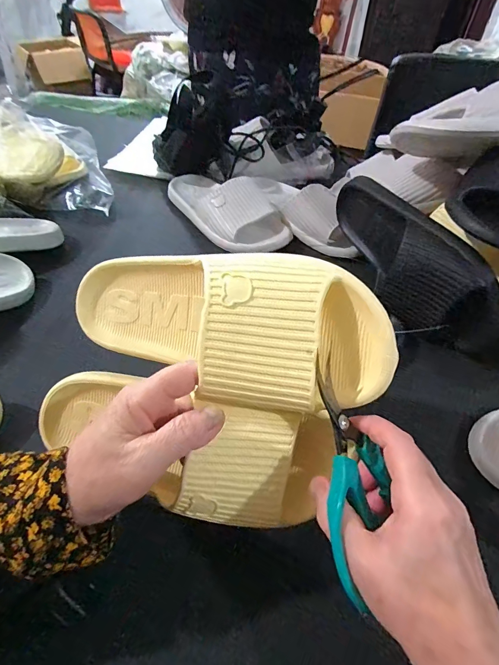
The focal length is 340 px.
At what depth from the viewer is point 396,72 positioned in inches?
37.86

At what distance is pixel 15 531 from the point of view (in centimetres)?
17.8

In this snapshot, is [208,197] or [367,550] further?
[208,197]

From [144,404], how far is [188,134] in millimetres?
565

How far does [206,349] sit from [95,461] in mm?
85

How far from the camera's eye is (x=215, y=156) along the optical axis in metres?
0.641

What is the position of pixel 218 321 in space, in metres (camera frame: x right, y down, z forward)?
(-0.019, -0.007, 0.212)

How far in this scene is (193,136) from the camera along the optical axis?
23.99 inches

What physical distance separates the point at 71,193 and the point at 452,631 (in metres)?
0.736

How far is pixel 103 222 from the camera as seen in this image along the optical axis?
57.6cm

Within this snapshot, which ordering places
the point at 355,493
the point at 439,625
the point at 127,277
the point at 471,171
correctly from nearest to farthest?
the point at 439,625 → the point at 355,493 → the point at 127,277 → the point at 471,171

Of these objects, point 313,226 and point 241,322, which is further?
point 313,226

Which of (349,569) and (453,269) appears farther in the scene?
(453,269)

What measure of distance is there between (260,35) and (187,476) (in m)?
0.885

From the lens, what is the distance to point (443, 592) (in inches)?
6.68

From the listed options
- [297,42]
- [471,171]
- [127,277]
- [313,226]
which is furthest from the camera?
[297,42]

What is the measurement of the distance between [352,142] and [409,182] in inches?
33.02

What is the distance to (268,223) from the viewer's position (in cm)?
54.6

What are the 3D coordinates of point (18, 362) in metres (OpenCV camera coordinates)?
(-0.275, 0.035, 0.406)

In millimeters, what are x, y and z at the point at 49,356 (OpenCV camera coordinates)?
(-252, 30, 432)

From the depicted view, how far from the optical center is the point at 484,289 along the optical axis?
0.352 meters

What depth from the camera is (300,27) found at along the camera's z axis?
73.7 centimetres
